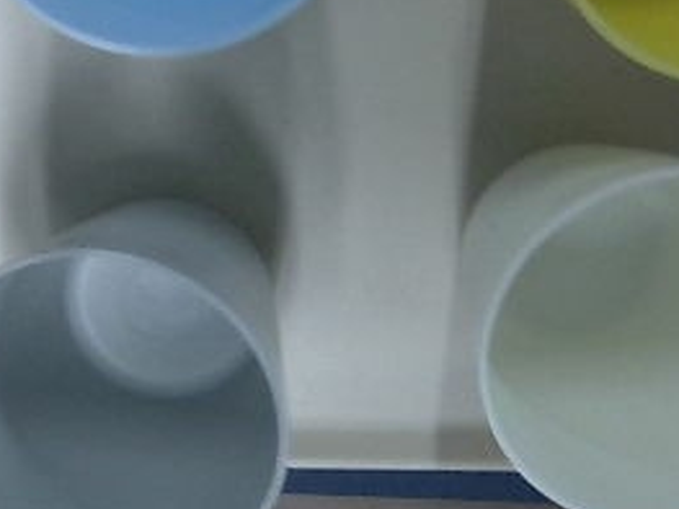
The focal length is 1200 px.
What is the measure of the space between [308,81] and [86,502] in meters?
0.116

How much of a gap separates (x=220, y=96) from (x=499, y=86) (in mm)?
69

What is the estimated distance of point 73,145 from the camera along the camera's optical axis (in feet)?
0.983

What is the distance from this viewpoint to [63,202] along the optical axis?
30.4cm

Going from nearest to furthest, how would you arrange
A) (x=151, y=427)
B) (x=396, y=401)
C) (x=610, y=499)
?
(x=610, y=499)
(x=151, y=427)
(x=396, y=401)

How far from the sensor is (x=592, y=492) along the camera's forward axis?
0.246 meters

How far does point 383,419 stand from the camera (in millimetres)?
327

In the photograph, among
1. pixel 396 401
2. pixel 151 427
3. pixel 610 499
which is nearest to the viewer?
pixel 610 499

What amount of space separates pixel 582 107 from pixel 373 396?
9.2 centimetres

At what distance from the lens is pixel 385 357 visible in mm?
322

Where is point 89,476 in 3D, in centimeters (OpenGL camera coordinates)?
(-5.8, -5.2, -27.3)

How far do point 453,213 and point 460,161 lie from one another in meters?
0.014

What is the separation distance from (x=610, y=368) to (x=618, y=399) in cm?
1.7

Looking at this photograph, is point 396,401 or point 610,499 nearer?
point 610,499

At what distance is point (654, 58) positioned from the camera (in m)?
0.217

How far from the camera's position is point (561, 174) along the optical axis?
0.259 m

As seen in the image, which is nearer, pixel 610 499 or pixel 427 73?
pixel 610 499

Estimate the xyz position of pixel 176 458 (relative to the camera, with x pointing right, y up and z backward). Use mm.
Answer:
(-39, -49, -284)

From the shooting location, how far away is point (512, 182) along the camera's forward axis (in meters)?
0.286

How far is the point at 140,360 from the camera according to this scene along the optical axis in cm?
31.4

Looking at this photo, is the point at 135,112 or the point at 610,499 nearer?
the point at 610,499

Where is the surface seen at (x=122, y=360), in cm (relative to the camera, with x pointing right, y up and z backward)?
(-5.8, -2.8, -31.4)

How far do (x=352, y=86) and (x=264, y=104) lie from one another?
0.022 meters
